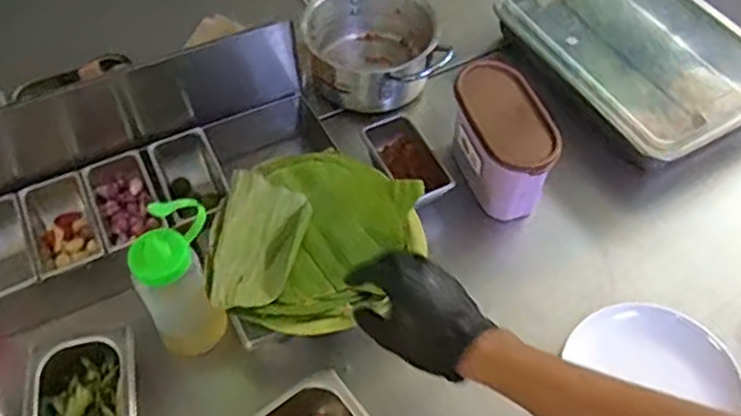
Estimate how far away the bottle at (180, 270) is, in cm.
71.8
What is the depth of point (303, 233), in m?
0.746
